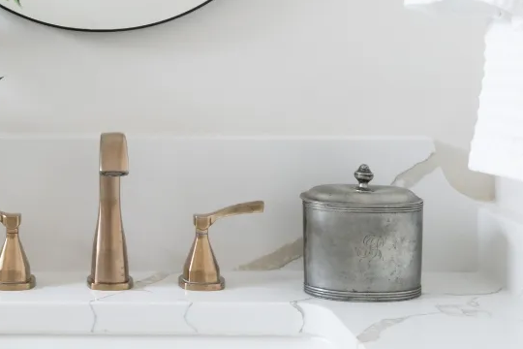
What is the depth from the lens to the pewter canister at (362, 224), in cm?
110.8
